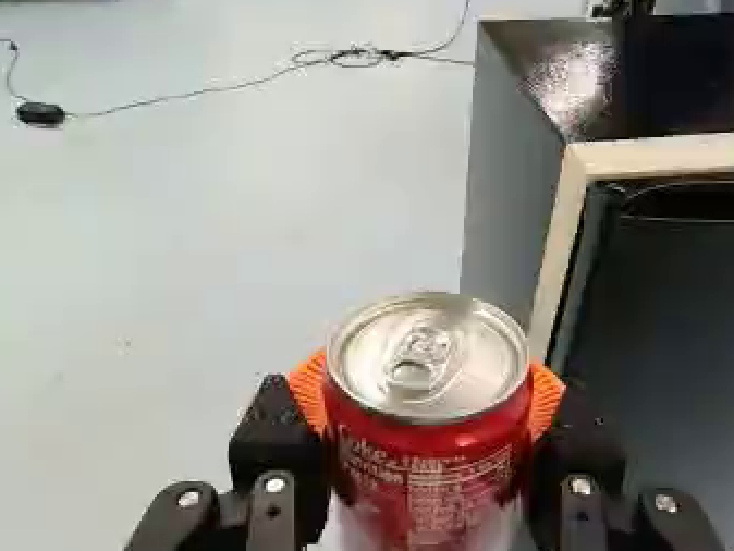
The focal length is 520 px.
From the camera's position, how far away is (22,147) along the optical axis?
2.202m

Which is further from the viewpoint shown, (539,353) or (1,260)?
(1,260)

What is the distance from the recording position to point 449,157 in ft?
6.510

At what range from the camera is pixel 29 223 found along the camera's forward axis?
1.790m

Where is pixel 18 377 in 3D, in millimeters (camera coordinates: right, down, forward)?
(-794, 237, 1301)

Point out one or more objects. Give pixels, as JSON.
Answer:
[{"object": "upright can", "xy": [423, 523]}]

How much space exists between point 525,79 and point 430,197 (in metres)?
1.273

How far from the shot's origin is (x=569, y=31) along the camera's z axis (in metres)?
0.620

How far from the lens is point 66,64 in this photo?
2876 millimetres

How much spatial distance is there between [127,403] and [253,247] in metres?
0.581

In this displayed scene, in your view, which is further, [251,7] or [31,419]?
[251,7]

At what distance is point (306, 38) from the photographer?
3110 millimetres

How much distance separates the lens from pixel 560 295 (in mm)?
439

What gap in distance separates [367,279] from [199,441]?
592 millimetres

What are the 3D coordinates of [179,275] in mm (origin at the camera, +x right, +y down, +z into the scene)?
(-521, 2, 1547)

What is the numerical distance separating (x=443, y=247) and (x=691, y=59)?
106.3 cm

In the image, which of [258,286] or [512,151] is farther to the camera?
[258,286]

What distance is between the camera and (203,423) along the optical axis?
116.1cm
